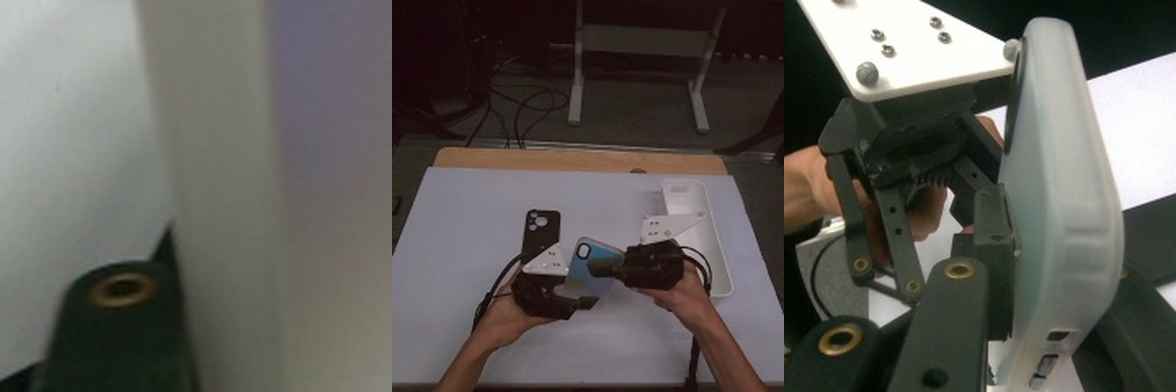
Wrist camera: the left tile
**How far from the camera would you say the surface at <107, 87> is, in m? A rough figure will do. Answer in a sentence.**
The estimated depth of the surface at <107, 87> from the camera is 0.26 m.

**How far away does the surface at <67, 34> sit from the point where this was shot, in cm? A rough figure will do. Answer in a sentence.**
From the viewpoint of this photo, the surface at <67, 34> is 27 cm away.

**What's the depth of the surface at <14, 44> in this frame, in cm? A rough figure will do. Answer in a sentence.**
The z-distance from the camera to the surface at <14, 44> is 27 cm.

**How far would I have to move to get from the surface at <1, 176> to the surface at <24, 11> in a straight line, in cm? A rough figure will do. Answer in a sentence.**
distance from the surface at <1, 176> to the surface at <24, 11> is roughly 7 cm

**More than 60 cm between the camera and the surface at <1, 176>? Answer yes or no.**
No.

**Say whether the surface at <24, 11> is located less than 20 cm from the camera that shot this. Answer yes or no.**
No.

